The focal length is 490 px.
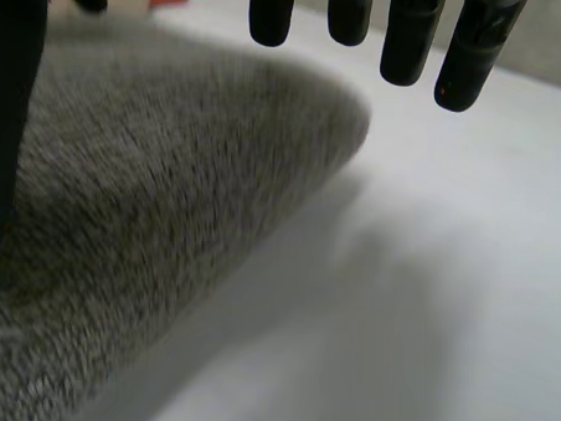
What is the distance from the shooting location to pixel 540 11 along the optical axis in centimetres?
53.9

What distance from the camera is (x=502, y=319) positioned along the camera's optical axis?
7.80 inches

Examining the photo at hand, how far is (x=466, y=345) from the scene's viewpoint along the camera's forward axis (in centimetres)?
18.3

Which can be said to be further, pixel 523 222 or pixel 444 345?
pixel 523 222

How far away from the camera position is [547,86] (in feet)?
1.796

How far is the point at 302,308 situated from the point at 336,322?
14 mm

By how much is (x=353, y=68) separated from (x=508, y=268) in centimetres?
28.8

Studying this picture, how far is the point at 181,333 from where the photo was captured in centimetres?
16.5

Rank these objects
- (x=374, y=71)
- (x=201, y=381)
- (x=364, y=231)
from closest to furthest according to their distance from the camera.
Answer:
(x=201, y=381) → (x=364, y=231) → (x=374, y=71)

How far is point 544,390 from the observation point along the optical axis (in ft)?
0.561

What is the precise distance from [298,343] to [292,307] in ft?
0.056

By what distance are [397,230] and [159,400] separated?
142 millimetres

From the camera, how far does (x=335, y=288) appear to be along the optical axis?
0.197 meters

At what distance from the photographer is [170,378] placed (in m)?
0.150

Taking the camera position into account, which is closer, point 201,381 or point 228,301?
point 201,381

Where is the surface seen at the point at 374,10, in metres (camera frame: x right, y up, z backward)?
(0.121, 0.260, -0.645)

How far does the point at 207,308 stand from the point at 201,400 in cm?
3.8

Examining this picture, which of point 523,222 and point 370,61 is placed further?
point 370,61

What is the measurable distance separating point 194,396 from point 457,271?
0.131 metres

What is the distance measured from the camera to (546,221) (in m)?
0.271

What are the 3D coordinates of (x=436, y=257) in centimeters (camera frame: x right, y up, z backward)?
(7.0, -2.1, -22.6)

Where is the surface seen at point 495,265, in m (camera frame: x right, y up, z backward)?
(0.098, -0.025, -0.229)

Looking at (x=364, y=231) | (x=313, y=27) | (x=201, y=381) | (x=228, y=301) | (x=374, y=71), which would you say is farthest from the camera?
(x=313, y=27)
